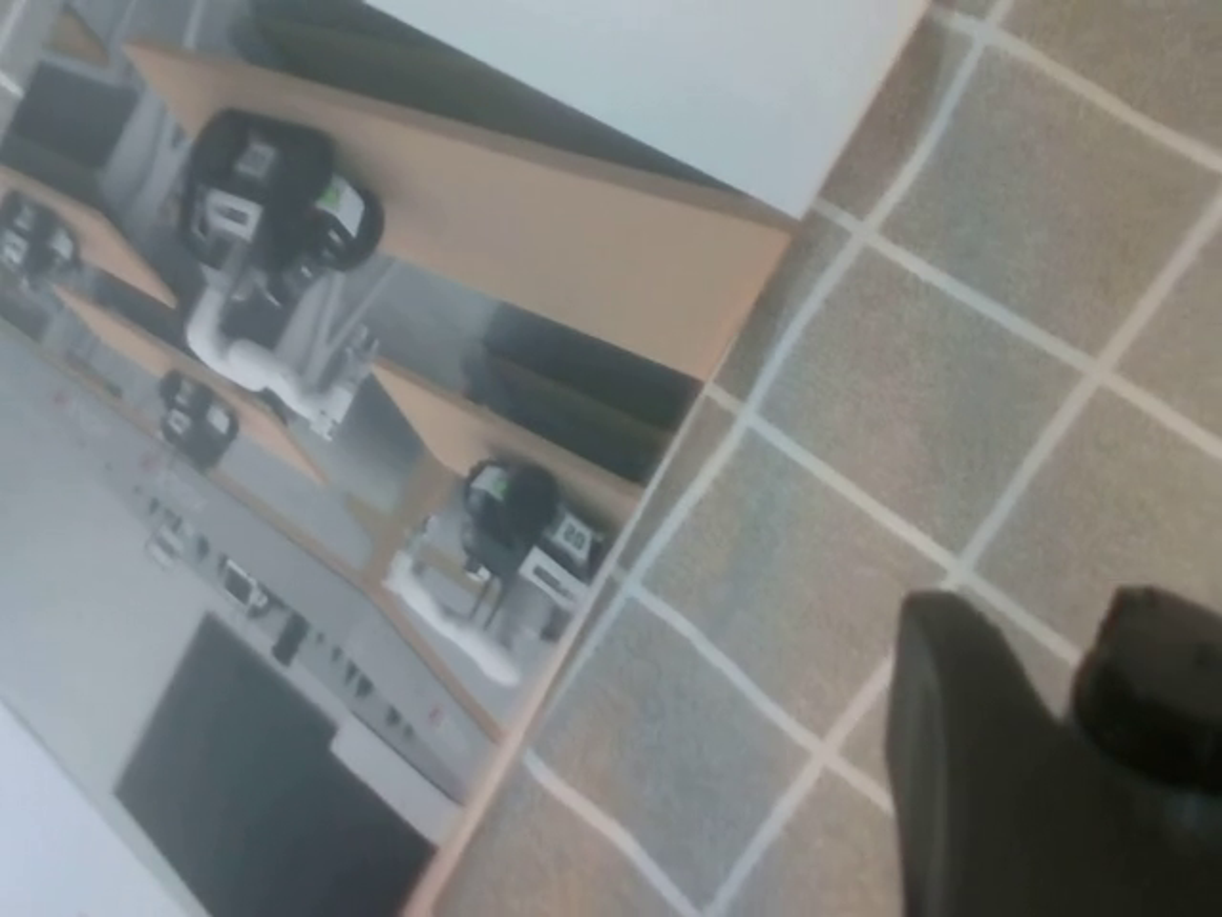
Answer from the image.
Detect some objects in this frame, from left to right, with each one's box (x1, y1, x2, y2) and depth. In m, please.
- white robot arm workstation: [178, 109, 384, 437], 0.273 m
- white board: [330, 716, 460, 844], 0.242 m
- white board: [367, 0, 928, 218], 0.222 m

